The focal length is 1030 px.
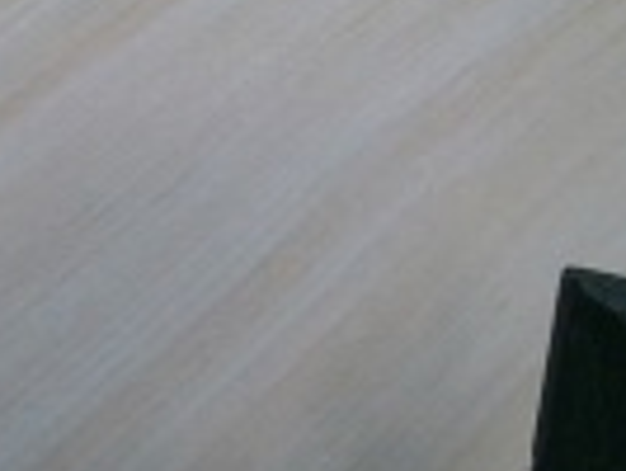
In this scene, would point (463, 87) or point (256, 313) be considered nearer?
point (256, 313)

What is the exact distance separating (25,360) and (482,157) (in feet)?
0.257

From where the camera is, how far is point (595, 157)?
17.3 cm

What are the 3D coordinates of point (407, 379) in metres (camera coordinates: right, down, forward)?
(0.013, 0.020, 0.149)

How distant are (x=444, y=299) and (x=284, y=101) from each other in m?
0.041

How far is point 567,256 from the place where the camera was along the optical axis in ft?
0.535

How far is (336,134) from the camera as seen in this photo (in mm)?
166

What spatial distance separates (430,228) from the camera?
0.161 metres

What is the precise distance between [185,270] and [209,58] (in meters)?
0.039

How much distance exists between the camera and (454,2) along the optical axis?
7.22 inches

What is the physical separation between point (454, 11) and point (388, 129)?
0.092ft

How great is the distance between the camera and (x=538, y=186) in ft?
0.552

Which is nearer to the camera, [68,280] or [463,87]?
[68,280]

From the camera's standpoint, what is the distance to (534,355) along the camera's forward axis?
0.154 m

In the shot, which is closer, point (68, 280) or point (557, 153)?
point (68, 280)

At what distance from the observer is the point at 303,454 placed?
0.461ft

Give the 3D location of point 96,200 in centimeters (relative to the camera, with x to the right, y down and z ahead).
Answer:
(-3.3, -0.5, 15.3)

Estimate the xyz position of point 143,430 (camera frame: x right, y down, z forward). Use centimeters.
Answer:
(-2.3, 2.7, 13.8)

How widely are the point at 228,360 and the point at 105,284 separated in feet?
0.069

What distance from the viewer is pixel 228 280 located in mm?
151
